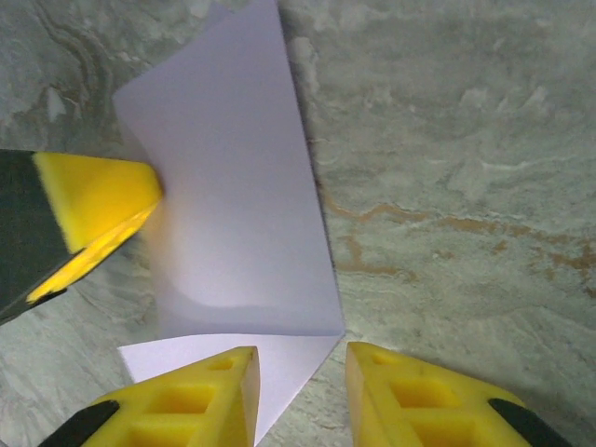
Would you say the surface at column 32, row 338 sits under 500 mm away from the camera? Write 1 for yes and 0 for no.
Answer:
1
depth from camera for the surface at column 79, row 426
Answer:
5.8 cm
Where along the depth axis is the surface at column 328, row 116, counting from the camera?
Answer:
10.1 cm
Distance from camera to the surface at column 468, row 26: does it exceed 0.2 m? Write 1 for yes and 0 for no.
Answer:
0
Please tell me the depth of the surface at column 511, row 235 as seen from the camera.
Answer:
7.9 cm
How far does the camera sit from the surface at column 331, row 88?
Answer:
9.9 cm
